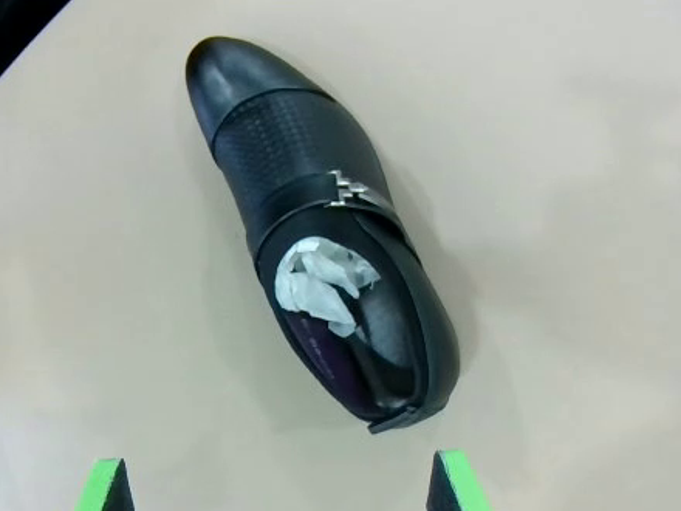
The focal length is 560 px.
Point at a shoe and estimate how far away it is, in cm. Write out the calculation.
Position in the image: (350, 291)
Endpoints: (252, 256), (391, 195)
Apparent size = √((391 - 252)² + (256 - 195)²) = 152 px
Physical size ≈ 8.1 cm
Distance from the camera = focal length × physical size / apparent size = 560 × 8.1 / 152 = 29.8 cm
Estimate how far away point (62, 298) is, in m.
0.466
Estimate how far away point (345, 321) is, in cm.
32.0
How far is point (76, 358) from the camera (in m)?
0.470
